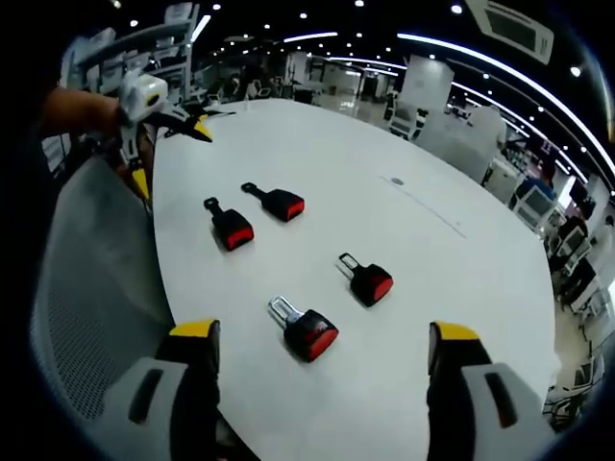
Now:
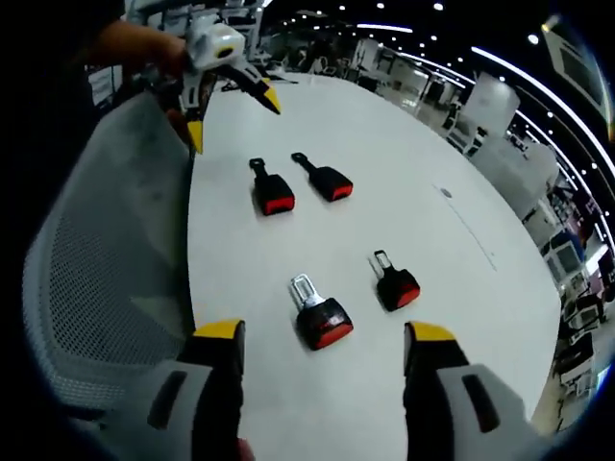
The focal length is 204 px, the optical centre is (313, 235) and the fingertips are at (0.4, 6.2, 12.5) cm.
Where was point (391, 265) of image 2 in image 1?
[358, 264]
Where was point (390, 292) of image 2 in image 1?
[364, 289]
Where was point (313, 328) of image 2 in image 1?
[301, 341]
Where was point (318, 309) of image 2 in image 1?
[300, 323]
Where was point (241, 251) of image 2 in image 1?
[216, 289]
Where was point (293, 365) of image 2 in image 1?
[291, 381]
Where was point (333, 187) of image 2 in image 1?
[286, 207]
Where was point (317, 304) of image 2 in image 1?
[298, 319]
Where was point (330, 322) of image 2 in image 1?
[315, 332]
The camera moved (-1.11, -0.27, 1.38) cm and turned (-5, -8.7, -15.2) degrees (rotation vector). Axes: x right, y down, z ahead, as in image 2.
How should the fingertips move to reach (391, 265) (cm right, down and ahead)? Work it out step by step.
Match in image 1: (358, 264)
Lens distortion: small
With the camera's turn undone = (358, 264) rotated by (5, 8.7, 15.2) degrees = (383, 262)
Disparity in x = 383 - 391 = -8 px, too small to triangulate
Depth by eye ≈ 27.2 cm
Right of the camera ≈ 11.0 cm
Down from the camera ≈ 4.3 cm
From the fingertips = (right, down, depth) - fingertips = (11.0, 4.3, 27.2) - (0.4, 6.2, 12.5) = (10.6, -1.9, 14.7) cm
Would closing now pinch that exact spot? no
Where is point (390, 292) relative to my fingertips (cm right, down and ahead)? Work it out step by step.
Match in image 1: (364, 289)
Lens distortion: small
With the camera's turn undone = (364, 289) rotated by (5, 8.7, 15.2) degrees = (382, 288)
Disparity in x = 382 - 390 = -8 px, too small to triangulate
Depth by eye ≈ 23.8 cm
Right of the camera ≈ 9.7 cm
Down from the camera ≈ 7.3 cm
From the fingertips = (right, down, depth) - fingertips = (9.7, 7.3, 23.8) - (0.4, 6.2, 12.5) = (9.3, 1.1, 11.3) cm
Would closing now pinch that exact spot? no
